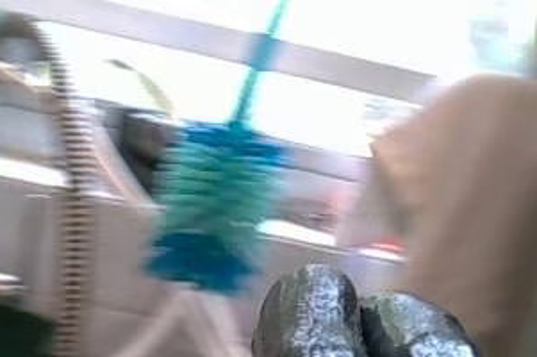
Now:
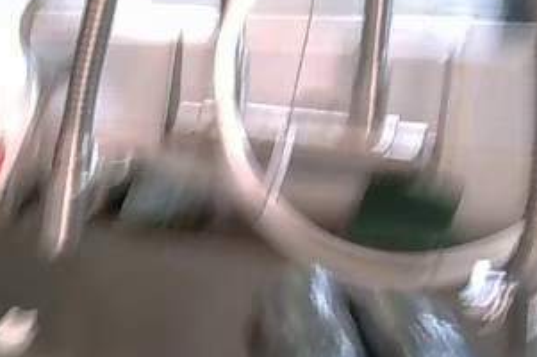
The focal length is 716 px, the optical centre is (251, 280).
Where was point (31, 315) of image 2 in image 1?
out of view
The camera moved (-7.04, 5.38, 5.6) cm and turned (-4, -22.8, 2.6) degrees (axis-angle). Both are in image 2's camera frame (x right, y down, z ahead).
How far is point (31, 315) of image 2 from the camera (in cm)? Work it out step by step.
In image 1: out of view, so can't triangulate
Estimated depth ≈ 58.2 cm
